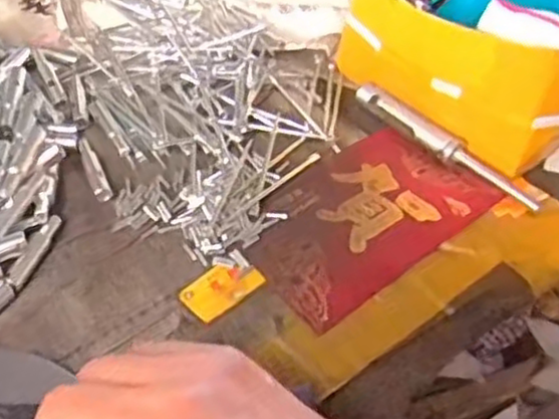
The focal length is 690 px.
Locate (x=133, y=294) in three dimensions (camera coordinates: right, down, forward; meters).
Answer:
(-0.081, 0.047, 0.382)

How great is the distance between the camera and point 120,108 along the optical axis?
0.469 m

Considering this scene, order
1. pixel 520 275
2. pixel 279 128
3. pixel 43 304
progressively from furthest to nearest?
pixel 279 128 → pixel 520 275 → pixel 43 304

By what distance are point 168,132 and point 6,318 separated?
0.165m

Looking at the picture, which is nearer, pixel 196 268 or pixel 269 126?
pixel 196 268

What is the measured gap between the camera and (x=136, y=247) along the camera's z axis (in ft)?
1.316

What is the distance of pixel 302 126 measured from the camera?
1.562 feet

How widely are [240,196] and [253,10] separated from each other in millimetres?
205

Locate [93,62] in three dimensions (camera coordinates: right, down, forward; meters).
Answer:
(-0.138, -0.108, 0.490)

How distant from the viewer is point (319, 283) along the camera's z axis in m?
0.402

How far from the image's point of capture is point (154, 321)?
14.72 inches

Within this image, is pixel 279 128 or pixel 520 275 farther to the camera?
pixel 279 128

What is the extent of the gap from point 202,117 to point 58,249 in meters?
0.135

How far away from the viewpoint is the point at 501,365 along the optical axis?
0.816m

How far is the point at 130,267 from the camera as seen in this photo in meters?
0.392

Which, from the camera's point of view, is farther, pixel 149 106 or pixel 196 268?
pixel 149 106

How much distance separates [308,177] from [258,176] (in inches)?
1.25

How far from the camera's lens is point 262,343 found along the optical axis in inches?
14.78

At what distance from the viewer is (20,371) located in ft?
1.094

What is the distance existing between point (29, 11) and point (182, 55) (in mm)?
147

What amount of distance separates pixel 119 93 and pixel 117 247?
0.429ft

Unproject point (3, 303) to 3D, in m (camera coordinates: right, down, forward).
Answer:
(-0.148, 0.051, 0.359)

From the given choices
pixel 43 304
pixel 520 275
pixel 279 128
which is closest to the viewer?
pixel 43 304
